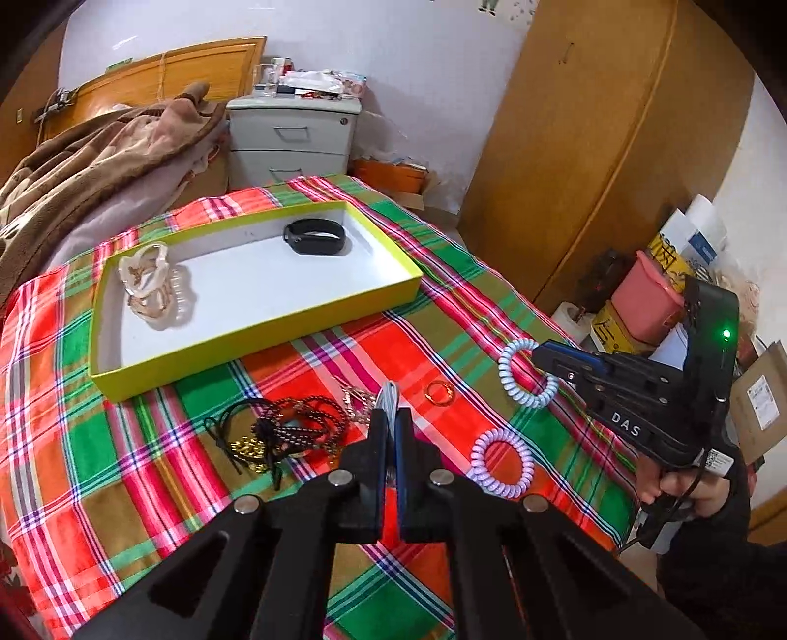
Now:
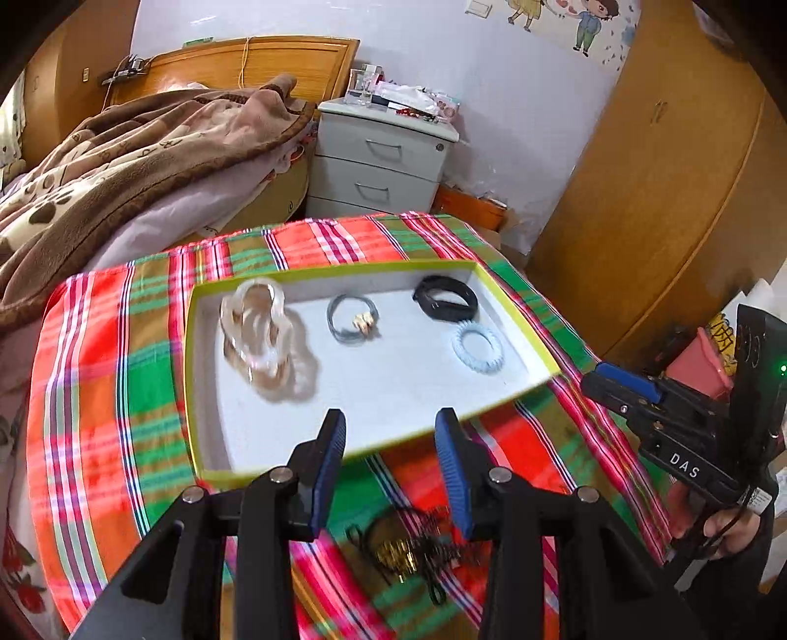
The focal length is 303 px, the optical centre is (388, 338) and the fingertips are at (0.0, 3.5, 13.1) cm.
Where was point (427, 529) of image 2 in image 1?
[270, 414]
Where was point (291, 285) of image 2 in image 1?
[178, 245]
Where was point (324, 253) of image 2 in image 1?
[211, 220]
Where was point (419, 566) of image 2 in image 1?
[265, 452]
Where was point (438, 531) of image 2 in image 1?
[281, 416]
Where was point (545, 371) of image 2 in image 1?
[406, 274]
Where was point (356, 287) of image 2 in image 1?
[235, 239]
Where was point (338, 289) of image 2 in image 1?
[218, 243]
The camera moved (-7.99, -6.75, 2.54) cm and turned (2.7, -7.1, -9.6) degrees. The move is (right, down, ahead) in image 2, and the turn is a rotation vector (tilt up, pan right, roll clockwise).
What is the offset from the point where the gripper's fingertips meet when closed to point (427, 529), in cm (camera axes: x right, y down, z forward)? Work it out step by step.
Match in image 1: (270, 414)
Lens distortion: too large to triangulate
Depth by eye ≈ 15.1 cm
Right of the camera ≈ 2.3 cm
Down from the camera ≈ 11.2 cm
Offset = (right, down, depth) − fingertips = (2.3, 11.2, 15.1) − (0.0, 3.5, 13.1) = (2.3, 7.7, 2.0) cm
Would closing now pinch that exact spot? no
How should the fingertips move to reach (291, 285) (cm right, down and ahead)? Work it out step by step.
Match in image 1: (178, 245)
Lens distortion: too large to triangulate
Depth by eye ≈ 24.1 cm
Right of the camera ≈ -8.1 cm
Down from the camera ≈ -4.4 cm
Offset = (right, down, depth) − fingertips = (-8.1, -4.4, 24.1) − (0.0, 3.5, 13.1) = (-8.1, -7.9, 11.0) cm
Would closing now pinch that exact spot? no
